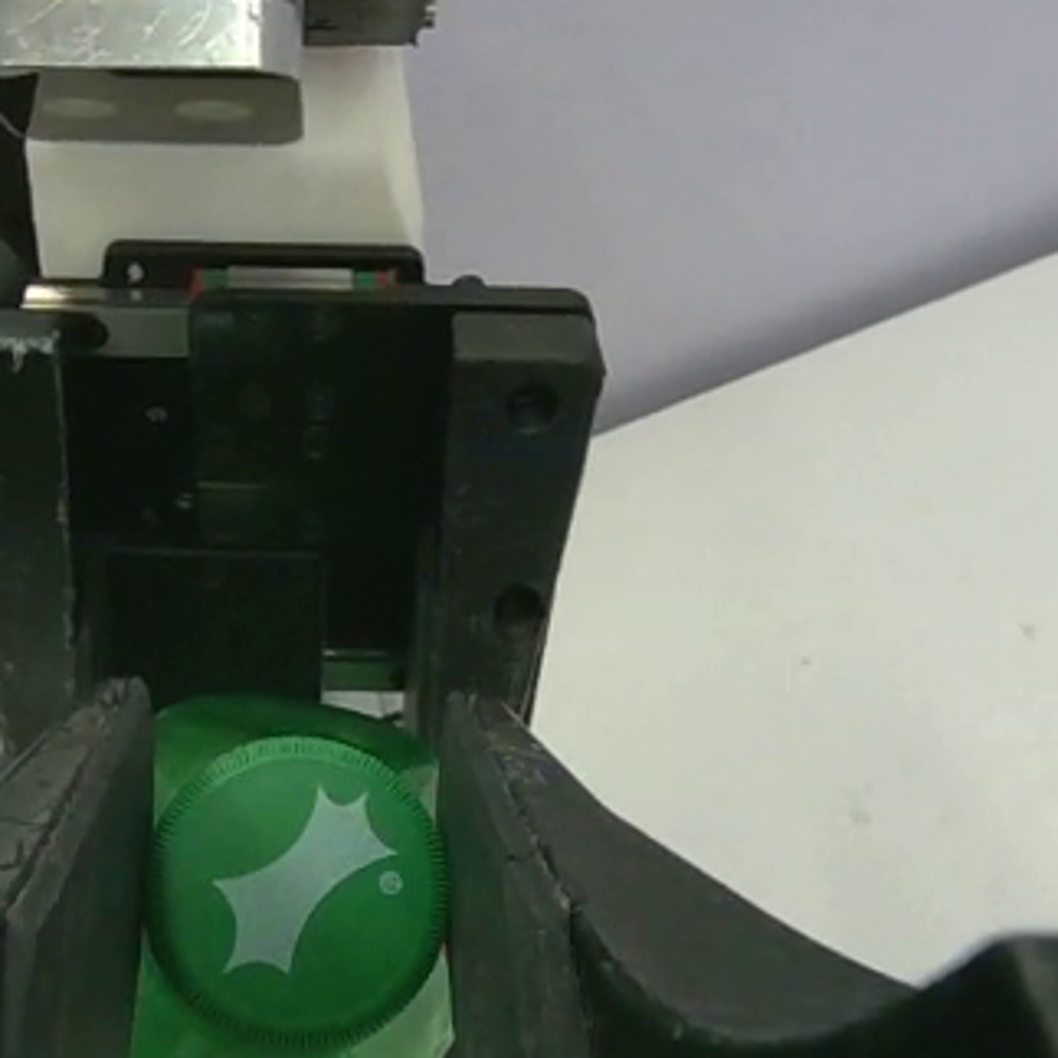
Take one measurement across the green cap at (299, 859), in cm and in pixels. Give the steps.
Actual size ≈ 2.8 cm
Endpoints: (285, 1045), (309, 738)
Size in pixels = √((309 − 285)² + (1045 − 738)²) = 308 px
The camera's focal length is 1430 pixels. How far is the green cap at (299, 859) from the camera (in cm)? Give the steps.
Depth = focal length × actual size / size in pixels = 1430 × 2.8 / 308 = 13.0 cm
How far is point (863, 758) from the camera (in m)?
0.63
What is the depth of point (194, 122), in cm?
19.7
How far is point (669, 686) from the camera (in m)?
0.70
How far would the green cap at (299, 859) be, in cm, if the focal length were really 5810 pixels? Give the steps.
Depth = focal length × actual size / size in pixels = 5810 × 2.8 / 308 = 52.8 cm
